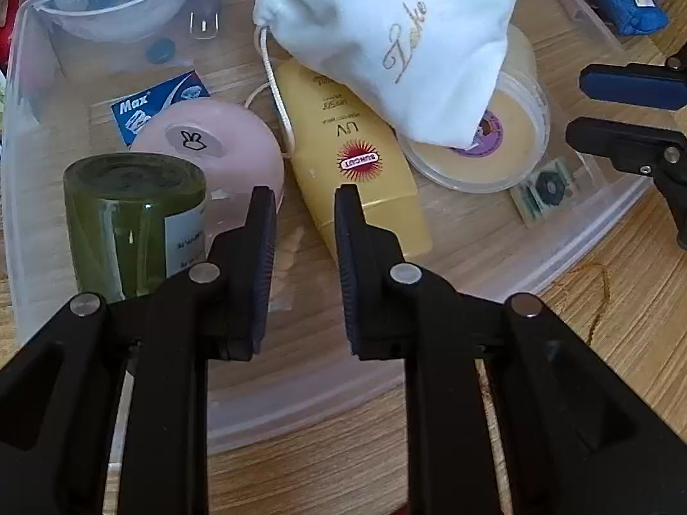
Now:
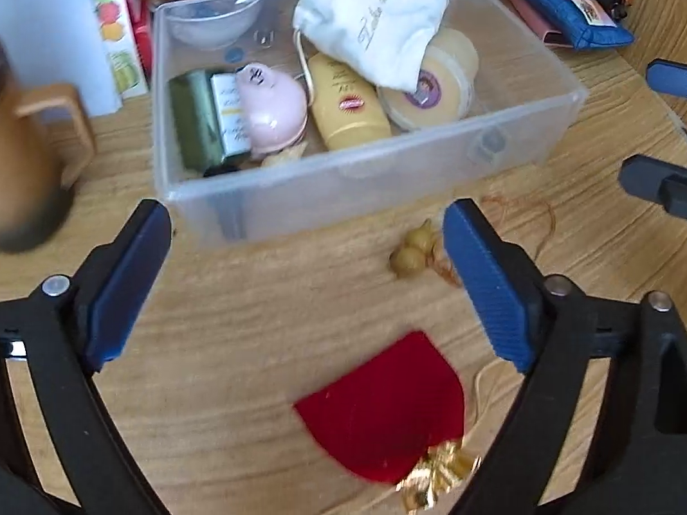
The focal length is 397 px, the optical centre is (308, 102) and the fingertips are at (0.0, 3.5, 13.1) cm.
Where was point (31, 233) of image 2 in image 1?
out of view
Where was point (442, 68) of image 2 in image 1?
[506, 100]
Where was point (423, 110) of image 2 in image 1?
[471, 159]
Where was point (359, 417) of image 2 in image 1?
out of view
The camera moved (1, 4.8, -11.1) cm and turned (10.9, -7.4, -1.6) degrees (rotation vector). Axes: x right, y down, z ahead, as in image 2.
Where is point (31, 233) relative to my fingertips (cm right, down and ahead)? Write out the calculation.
Match in image 1: out of view, so can't triangulate
Depth by eye ≈ 17.7 cm
Right of the camera ≈ -15.9 cm
Down from the camera ≈ 7.5 cm
Offset = (right, down, depth) - fingertips = (-15.9, 7.5, 17.7) - (0.0, 3.5, 13.1) = (-15.9, 4.0, 4.6) cm
Between the fingers? no
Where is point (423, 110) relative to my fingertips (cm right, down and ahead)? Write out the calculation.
Match in image 1: (471, 159)
Lens distortion: small
Without the rotation = (471, 159) rotated by (-10.9, 7.4, 1.6) degrees = (542, 252)
Parallax in y = 252 - 110 = 142 px
Pixels from centre = 252 - 102 = 150 px
Depth = (focal length · move down - pixels from centre · move ahead) / parallax = (397 · 4.8 - 150 · (-11.1)) / 142 = (1905.6 - (-1665)) / 142 = 3570.6 / 142 = 25.1 cm
Right of the camera ≈ 7.5 cm
Down from the camera ≈ 0.5 cm
Offset = (right, down, depth) - fingertips = (7.5, 0.5, 25.1) - (0.0, 3.5, 13.1) = (7.5, -3.0, 12.0) cm
Between the fingers? no
